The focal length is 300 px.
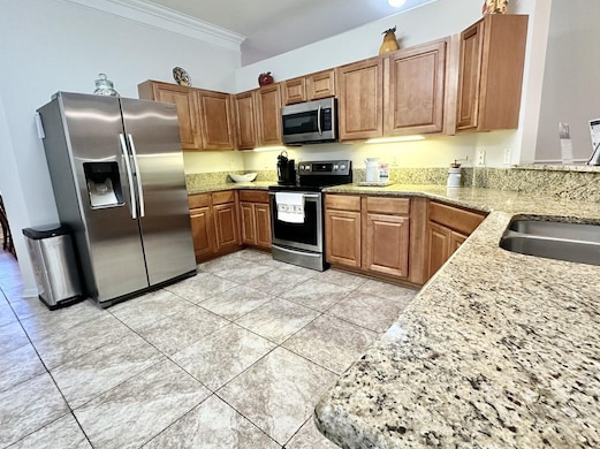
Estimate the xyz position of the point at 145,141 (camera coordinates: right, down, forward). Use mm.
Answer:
(-1414, -771, 2731)

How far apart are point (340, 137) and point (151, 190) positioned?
1962mm

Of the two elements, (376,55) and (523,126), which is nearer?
(523,126)

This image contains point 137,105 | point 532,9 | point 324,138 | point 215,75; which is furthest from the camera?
point 215,75

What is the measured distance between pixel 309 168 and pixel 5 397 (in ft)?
10.2

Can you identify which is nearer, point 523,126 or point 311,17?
point 523,126

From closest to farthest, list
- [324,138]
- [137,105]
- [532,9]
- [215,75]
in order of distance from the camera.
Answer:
[532,9], [137,105], [324,138], [215,75]

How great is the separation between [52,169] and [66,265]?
3.00ft

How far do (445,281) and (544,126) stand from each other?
3.39 meters

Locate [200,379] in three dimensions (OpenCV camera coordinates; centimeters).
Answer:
(-57, 89, 174)

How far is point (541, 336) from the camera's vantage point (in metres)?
0.51

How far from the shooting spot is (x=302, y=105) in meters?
3.29

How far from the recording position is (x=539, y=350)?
0.47 metres

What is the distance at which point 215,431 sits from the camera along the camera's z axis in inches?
55.8

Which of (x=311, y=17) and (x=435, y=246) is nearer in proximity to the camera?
(x=435, y=246)

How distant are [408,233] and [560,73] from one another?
2.27 metres

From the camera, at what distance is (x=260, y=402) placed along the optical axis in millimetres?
1564

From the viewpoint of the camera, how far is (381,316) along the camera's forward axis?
7.59 feet

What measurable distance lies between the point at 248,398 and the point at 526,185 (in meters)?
2.30

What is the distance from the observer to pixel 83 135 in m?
2.38

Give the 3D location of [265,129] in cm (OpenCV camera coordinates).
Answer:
(-44, -122, 378)

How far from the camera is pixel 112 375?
1.81 m

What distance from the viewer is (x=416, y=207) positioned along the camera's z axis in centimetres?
253
